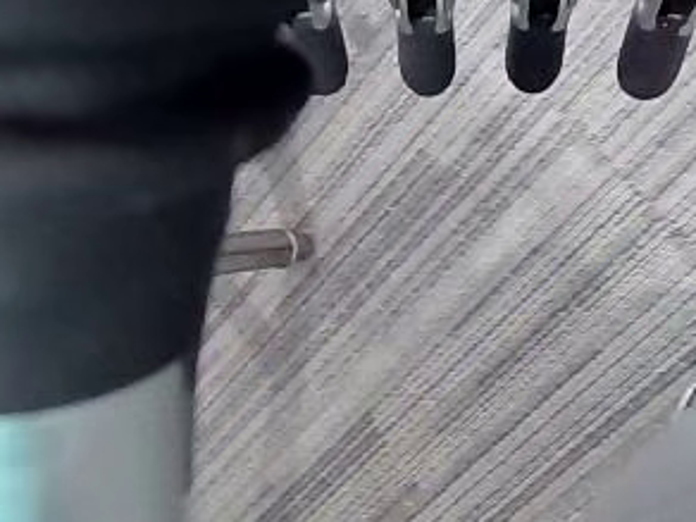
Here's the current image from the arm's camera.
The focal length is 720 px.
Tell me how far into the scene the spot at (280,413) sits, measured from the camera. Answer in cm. 71.6
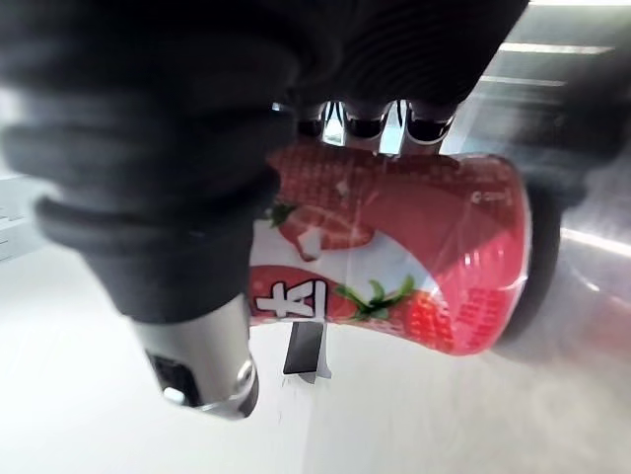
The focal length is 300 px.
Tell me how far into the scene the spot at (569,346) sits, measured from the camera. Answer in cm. 8.7
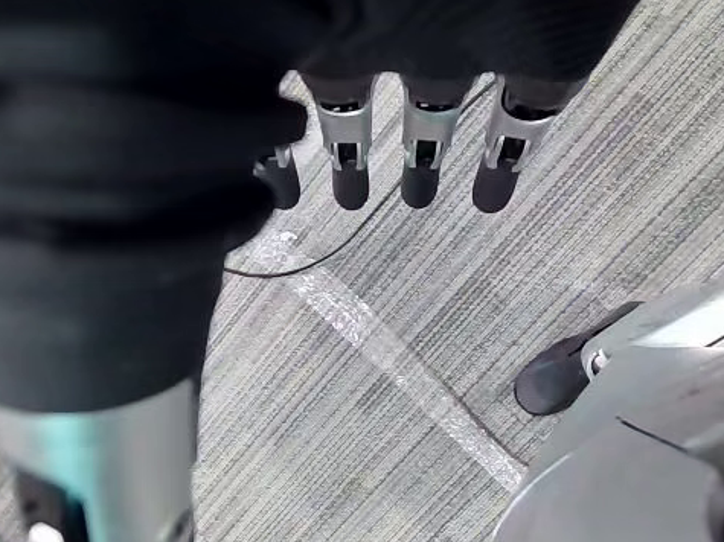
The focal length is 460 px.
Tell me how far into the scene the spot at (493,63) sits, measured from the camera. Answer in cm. 8.8
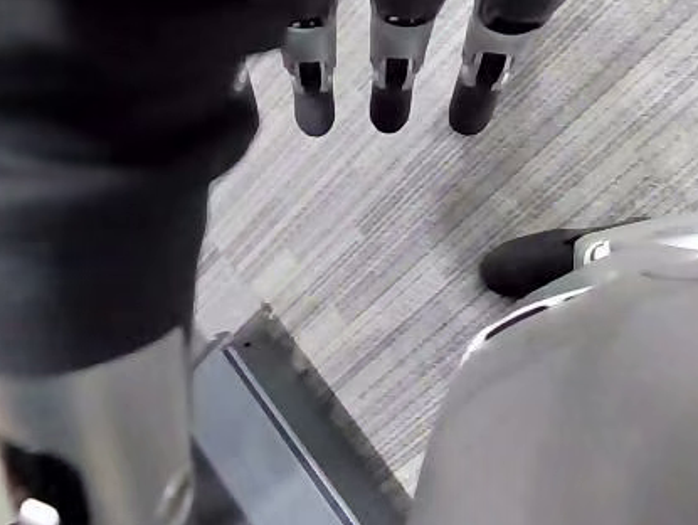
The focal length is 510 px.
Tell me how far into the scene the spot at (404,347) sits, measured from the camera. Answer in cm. 65.1
